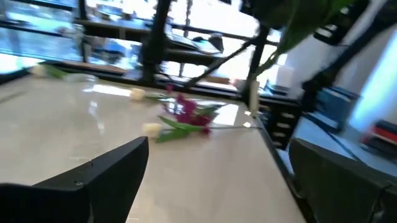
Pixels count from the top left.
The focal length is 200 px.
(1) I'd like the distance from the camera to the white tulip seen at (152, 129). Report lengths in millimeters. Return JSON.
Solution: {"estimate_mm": 430}
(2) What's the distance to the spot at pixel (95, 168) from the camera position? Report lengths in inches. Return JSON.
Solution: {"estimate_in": 2.7}
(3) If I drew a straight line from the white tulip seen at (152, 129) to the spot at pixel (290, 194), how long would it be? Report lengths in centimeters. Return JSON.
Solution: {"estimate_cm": 29.7}
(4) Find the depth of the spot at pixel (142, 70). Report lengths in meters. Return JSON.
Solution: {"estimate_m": 0.709}
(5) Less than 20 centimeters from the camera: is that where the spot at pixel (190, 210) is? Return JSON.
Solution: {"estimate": false}
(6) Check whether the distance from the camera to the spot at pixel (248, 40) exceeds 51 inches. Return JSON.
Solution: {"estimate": false}
